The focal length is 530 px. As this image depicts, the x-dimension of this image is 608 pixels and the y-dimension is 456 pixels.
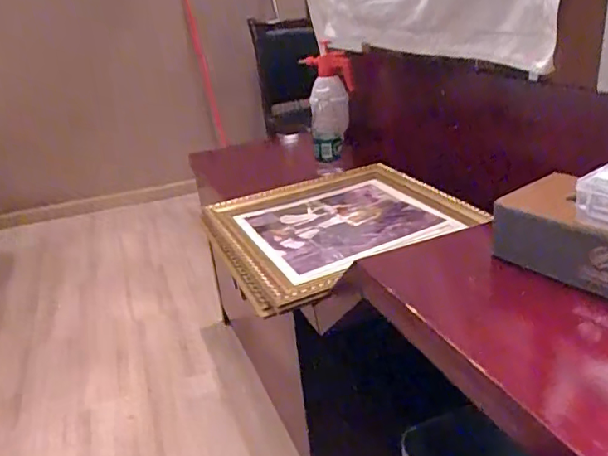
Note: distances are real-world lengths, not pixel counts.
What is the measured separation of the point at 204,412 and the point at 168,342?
0.363 m

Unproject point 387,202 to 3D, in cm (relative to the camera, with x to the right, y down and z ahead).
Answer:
(18.0, -5.4, 112.7)

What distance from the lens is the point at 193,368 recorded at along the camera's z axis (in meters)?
1.613

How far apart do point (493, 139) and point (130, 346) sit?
4.134ft

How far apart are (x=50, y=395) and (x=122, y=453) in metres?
0.342

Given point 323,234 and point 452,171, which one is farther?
point 452,171

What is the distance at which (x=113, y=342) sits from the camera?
1723 mm

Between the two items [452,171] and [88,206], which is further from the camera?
[88,206]

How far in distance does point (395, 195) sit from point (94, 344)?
3.668ft

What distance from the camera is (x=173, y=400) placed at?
1.528m

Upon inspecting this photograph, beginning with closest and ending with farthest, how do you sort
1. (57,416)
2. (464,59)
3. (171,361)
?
1. (464,59)
2. (57,416)
3. (171,361)

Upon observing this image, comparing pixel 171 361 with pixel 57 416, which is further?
pixel 171 361

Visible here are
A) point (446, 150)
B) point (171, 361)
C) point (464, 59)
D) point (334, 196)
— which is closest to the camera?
point (464, 59)

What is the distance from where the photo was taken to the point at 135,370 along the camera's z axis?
1.633 metres

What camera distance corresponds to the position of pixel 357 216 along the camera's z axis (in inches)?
41.32

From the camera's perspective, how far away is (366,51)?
4.577 feet

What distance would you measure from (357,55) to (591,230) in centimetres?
109.5

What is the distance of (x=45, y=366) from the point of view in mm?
1662

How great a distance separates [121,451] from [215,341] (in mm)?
513

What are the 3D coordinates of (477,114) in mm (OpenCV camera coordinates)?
(380, -248, 1141)

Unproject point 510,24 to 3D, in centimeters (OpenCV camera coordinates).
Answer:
(34.5, -34.0, 86.6)

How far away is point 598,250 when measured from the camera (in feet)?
1.653

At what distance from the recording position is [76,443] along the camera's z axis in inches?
55.39
